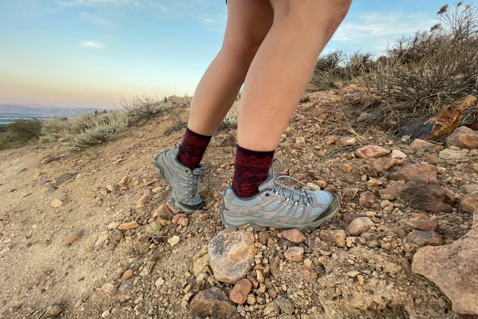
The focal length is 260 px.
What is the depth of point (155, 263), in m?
0.646
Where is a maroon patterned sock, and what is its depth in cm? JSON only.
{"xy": [250, 170], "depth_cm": 60.7}
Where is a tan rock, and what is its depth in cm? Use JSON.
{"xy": [231, 255], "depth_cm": 59.1}
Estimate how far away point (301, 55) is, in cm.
50.2
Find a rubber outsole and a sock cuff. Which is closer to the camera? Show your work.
Rubber outsole: at (265, 223), depth ≈ 64.7 cm
Sock cuff: at (254, 157), depth ≈ 58.3 cm
Compare the depths: 58.3 < 64.7
Answer: sock cuff
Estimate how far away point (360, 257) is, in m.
0.527
